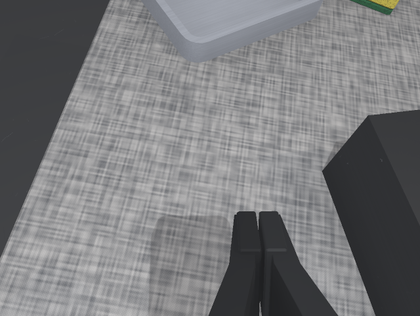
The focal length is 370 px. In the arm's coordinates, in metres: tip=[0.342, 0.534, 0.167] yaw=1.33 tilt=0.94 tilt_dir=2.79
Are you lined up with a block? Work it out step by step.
Block: at (382, 207)
Spot straight below the gripper: (215, 296)
Gap right in the image ≈ 0.085 m
Gap up in the image ≈ 0.040 m
Image right, in the arm's axes = (cos(yaw), sin(yaw)) = (cos(1.33), sin(1.33)) = (0.238, 0.971)
Image up, in the arm's axes = (-sin(yaw), cos(yaw)) = (-0.971, 0.238)
Move = gap right × image right + gap up × image up = 0.085 × (0.238, 0.971) + 0.040 × (-0.971, 0.238) = (-0.019, 0.092) m
Goal = tip + move = (0.342, 0.534) + (-0.019, 0.092) = (0.323, 0.626) m
Length of the move = √((-0.019)² + 0.092²) = 0.094 m
Lined up (within 0.02 m)? 0.094 ≥ 0.02, so no
